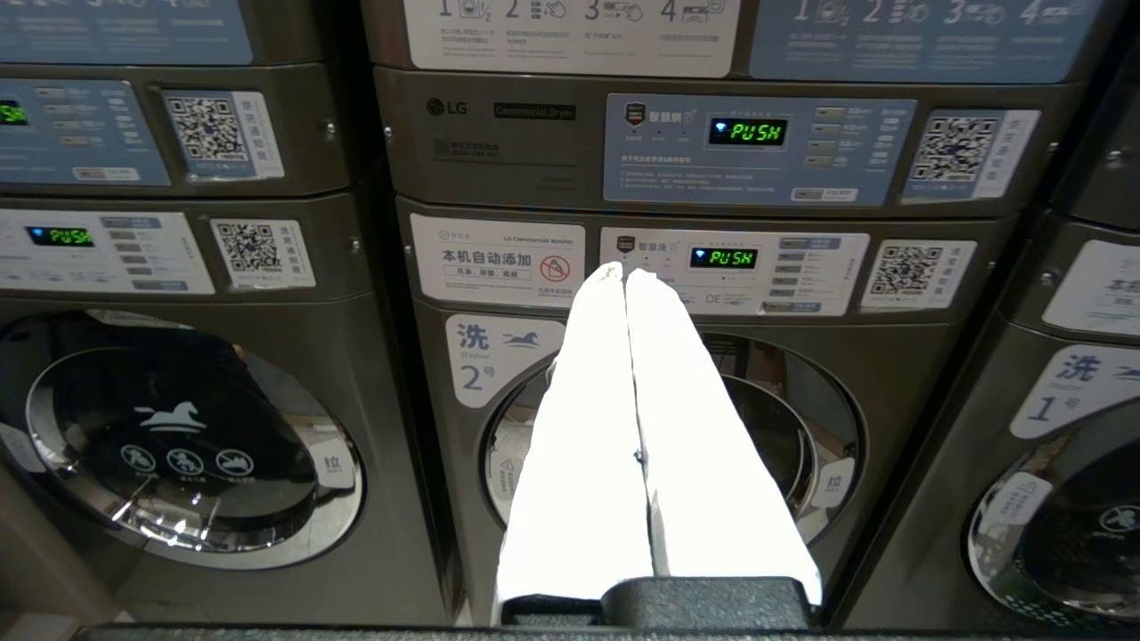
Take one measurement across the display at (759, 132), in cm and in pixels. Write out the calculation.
True size ≈ 7.1 cm
Opposite edges: (710, 131), (786, 133)
Size in pixels = sqrt((786 - 710)^2 + (133 - 131)^2) = 76 px
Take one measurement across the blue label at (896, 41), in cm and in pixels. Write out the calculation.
True size ≈ 28.5 cm
Opposite edges: (753, 41), (1083, 41)
Size in pixels = 1083 - 753 = 330 px
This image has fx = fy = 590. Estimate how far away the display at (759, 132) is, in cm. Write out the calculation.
Depth = focal length * true size / size in pixels = 590 * 7.1 / 76 = 55.1 cm
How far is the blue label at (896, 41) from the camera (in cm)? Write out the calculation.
Depth = focal length * true size / size in pixels = 590 * 28.5 / 330 = 51.0 cm
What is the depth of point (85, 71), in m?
0.54
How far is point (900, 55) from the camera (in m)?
0.50
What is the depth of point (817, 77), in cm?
51.3
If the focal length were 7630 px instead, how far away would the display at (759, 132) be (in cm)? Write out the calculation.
Depth = focal length * true size / size in pixels = 7630 * 7.1 / 76 = 712.8 cm
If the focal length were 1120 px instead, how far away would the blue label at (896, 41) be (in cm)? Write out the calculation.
Depth = focal length * true size / size in pixels = 1120 * 28.5 / 330 = 96.7 cm
